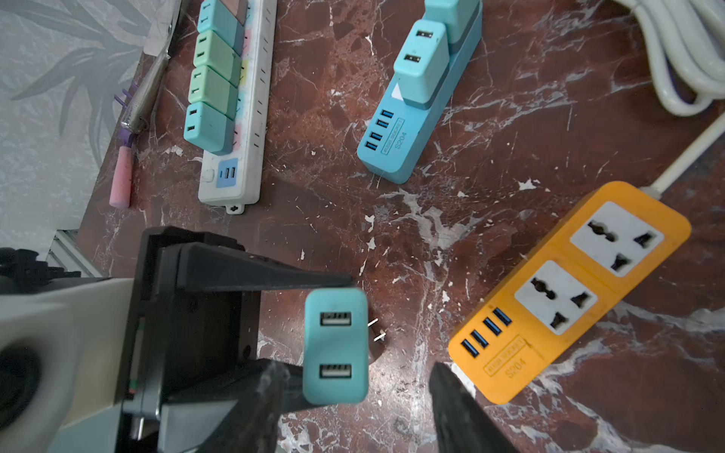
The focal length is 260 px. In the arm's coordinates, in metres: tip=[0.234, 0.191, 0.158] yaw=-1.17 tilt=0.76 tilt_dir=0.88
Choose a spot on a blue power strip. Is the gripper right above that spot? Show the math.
Blue power strip: pixel (396, 152)
Spot straight below the gripper: (357, 372)
Error right in the picture ≈ -0.011 m, after correcting for the viewing angle (in raw pixels, the point is right of the landing spot)
Error up in the picture ≈ 0.140 m
Picture right, in the arm's axes = (cos(yaw), sin(yaw)) = (cos(-1.17), sin(-1.17)) = (0.390, -0.921)
Picture up, in the arm's axes = (-sin(yaw), cos(yaw)) = (0.921, 0.390)
Move = error right × picture right + error up × picture up = -0.011 × (0.390, -0.921) + 0.140 × (0.921, 0.390) = (0.125, 0.065) m
New position = tip + move = (0.234, 0.191) + (0.125, 0.065) = (0.359, 0.256) m
Distance to move = √(0.125² + 0.065²) = 0.141 m
Lined up (within 0.02 m)? 0.141 ≥ 0.02, so no
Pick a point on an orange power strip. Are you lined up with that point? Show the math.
Orange power strip: pixel (506, 369)
Spot straight below the gripper: (357, 372)
Error right in the picture ≈ 0.060 m
Error up in the picture ≈ -0.022 m
Picture right, in the arm's axes = (cos(yaw), sin(yaw)) = (cos(-1.17), sin(-1.17)) = (0.390, -0.921)
Picture up, in the arm's axes = (-sin(yaw), cos(yaw)) = (0.921, 0.390)
Move = error right × picture right + error up × picture up = 0.060 × (0.390, -0.921) + (-0.022) × (0.921, 0.390) = (0.003, -0.064) m
New position = tip + move = (0.234, 0.191) + (0.003, -0.064) = (0.237, 0.127) m
Distance to move = √(0.003² + (-0.064)²) = 0.064 m
Lined up (within 0.02 m)? 0.064 ≥ 0.02, so no
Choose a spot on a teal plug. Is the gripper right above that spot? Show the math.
Teal plug: pixel (335, 352)
Spot straight below the gripper: (357, 372)
Error right in the picture ≈ -0.008 m
Error up in the picture ≈ 0.007 m
Picture right, in the arm's axes = (cos(yaw), sin(yaw)) = (cos(-1.17), sin(-1.17)) = (0.390, -0.921)
Picture up, in the arm's axes = (-sin(yaw), cos(yaw)) = (0.921, 0.390)
Move = error right × picture right + error up × picture up = -0.008 × (0.390, -0.921) + 0.007 × (0.921, 0.390) = (0.003, 0.010) m
New position = tip + move = (0.234, 0.191) + (0.003, 0.010) = (0.237, 0.201) m
Distance to move = √(0.003² + 0.010²) = 0.010 m
Lined up (within 0.02 m)? 0.010 < 0.02, so yes
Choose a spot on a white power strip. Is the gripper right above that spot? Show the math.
White power strip: pixel (255, 117)
Spot straight below the gripper: (357, 372)
Error right in the picture ≈ -0.191 m
Error up in the picture ≈ 0.221 m
Picture right, in the arm's axes = (cos(yaw), sin(yaw)) = (cos(-1.17), sin(-1.17)) = (0.390, -0.921)
Picture up, in the arm's axes = (-sin(yaw), cos(yaw)) = (0.921, 0.390)
Move = error right × picture right + error up × picture up = -0.191 × (0.390, -0.921) + 0.221 × (0.921, 0.390) = (0.129, 0.262) m
New position = tip + move = (0.234, 0.191) + (0.129, 0.262) = (0.363, 0.453) m
Distance to move = √(0.129² + 0.262²) = 0.292 m
Lined up (within 0.02 m)? 0.292 ≥ 0.02, so no
